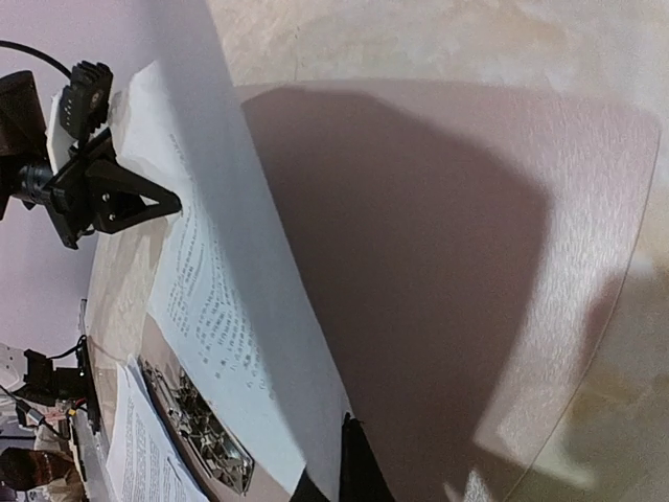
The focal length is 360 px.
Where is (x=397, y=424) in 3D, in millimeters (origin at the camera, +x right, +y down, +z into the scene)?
(22, 61, 115)

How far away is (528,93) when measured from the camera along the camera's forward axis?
98 mm

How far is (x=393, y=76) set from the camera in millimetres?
139

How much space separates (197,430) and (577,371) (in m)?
0.22

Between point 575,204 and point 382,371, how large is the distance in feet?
0.28

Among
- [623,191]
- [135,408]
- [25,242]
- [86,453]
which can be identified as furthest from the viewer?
[86,453]

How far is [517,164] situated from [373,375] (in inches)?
3.48

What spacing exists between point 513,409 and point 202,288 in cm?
19.1

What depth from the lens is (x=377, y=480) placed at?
62 millimetres

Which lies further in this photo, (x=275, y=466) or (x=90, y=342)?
(x=90, y=342)

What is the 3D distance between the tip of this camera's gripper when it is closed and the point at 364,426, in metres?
0.04

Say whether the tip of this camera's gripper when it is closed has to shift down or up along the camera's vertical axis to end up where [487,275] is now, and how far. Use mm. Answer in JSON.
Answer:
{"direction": "up", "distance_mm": 45}

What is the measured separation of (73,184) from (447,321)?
26.5 cm

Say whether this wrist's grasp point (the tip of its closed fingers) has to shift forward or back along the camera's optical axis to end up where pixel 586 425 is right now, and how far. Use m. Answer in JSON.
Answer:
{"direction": "back", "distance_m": 0.019}

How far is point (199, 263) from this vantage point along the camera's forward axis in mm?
227

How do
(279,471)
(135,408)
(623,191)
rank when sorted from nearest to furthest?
(623,191)
(279,471)
(135,408)

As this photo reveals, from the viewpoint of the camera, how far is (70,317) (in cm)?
66.2

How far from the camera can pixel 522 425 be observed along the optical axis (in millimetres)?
86

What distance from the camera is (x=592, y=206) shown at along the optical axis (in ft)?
0.27

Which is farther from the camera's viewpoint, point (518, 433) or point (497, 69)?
point (497, 69)

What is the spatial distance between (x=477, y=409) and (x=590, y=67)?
4.53 inches

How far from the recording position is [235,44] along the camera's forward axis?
26.6 cm

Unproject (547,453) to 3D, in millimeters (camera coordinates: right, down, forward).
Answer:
(61, 59, 80)

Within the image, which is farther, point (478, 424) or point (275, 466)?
point (275, 466)

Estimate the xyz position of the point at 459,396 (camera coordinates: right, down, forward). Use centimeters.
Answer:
(3.9, 4.6, 10.2)

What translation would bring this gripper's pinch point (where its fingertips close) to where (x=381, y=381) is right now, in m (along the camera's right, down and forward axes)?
(0.015, -0.005, 0.030)

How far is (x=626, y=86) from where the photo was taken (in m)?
0.08
